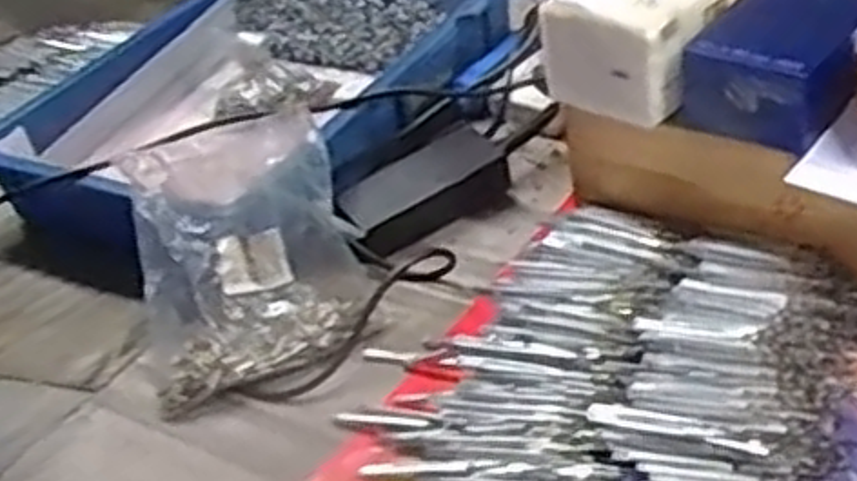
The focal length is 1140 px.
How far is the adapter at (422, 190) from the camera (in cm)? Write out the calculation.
Edge pixels: (356, 227), (502, 146)
Real size ≈ 12.6 cm
Size in pixels = √((502 − 356)² + (227 − 146)²) = 167 px
Depth = focal length × real size / size in pixels = 1140 × 12.6 / 167 = 86.0 cm
